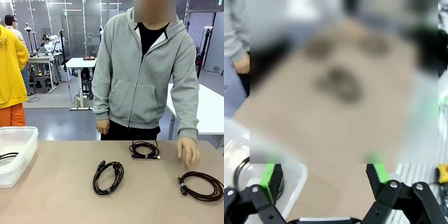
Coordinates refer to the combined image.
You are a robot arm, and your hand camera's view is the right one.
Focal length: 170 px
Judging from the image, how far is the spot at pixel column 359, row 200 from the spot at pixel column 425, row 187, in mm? ~397 mm
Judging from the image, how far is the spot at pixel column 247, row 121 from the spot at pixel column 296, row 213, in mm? ~358 mm
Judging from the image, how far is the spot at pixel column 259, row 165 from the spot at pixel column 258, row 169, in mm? ~14 mm
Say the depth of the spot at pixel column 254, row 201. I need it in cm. ~8.0 cm
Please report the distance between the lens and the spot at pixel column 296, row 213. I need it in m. ~0.402 m
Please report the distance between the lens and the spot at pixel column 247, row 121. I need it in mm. ~554 mm
